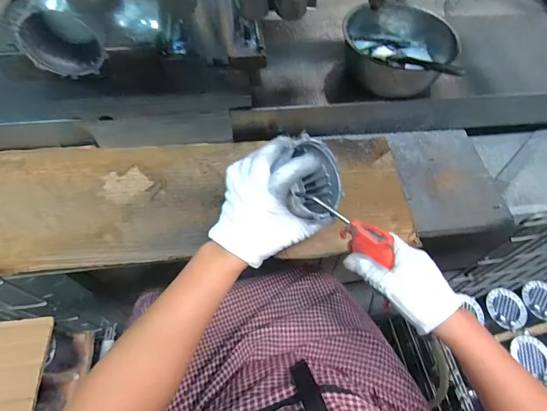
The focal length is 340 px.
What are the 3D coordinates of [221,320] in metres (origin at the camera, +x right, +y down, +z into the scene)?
(-0.088, 0.198, 0.593)

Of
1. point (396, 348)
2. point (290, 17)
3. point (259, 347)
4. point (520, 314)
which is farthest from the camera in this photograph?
point (520, 314)

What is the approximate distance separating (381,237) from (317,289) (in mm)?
287

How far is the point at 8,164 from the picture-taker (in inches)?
21.51

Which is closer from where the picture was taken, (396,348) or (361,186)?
(361,186)

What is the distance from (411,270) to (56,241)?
456mm

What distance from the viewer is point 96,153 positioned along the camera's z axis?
55.4 centimetres

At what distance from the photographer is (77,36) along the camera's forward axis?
1.635 ft

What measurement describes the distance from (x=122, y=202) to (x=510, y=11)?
3.846ft

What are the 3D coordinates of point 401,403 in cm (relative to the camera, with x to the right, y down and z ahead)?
(17.6, 27.0, 45.4)

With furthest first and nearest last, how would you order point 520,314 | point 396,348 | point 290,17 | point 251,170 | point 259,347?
point 520,314, point 396,348, point 259,347, point 251,170, point 290,17

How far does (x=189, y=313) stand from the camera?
348mm

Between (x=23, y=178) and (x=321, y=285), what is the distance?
521 mm

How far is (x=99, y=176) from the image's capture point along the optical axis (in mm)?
537

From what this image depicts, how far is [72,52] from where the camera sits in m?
0.492

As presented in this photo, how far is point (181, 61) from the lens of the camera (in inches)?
19.98

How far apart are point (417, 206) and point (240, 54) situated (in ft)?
1.171

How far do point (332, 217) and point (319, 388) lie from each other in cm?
20.4

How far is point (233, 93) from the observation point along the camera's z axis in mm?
534

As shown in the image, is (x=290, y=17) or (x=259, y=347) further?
(x=259, y=347)

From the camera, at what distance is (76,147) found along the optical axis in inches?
21.94

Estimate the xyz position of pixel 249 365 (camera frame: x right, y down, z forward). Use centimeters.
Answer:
(-3.4, 23.9, 51.3)

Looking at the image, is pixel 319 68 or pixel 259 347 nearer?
pixel 259 347
